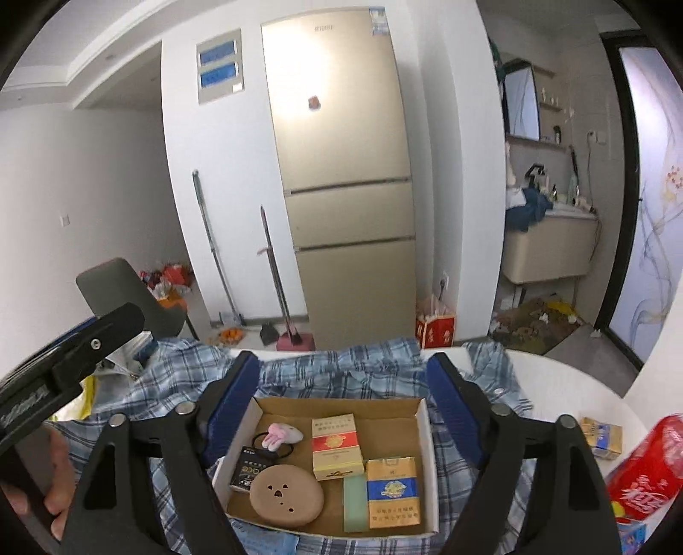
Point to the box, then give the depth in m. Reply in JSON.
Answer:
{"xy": [429, 431], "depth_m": 0.260}

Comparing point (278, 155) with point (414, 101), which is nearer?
point (278, 155)

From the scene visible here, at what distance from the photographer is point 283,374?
417 millimetres

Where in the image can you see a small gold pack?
[599,437]

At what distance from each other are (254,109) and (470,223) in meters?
1.361

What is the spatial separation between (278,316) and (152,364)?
56.18 inches

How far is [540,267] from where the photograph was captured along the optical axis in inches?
45.83

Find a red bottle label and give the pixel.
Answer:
[640, 474]

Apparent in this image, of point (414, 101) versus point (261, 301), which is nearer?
point (414, 101)

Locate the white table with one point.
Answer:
[567, 384]

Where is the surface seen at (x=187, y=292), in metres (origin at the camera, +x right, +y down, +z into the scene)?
(-1.744, 0.087, 2.628)

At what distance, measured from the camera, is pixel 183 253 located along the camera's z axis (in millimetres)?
3115

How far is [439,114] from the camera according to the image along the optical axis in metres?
1.080

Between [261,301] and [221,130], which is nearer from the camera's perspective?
[221,130]

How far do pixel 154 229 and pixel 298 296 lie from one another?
227.8 cm

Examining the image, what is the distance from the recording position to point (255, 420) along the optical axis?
0.329m

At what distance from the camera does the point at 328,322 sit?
1.276 m

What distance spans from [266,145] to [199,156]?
1.555 feet

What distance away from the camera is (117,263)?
0.796 meters

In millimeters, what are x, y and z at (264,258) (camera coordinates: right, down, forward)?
(-501, -178, 1678)

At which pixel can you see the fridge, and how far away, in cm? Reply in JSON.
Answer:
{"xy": [345, 179], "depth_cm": 97.6}

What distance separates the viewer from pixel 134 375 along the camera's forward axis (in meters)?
0.378
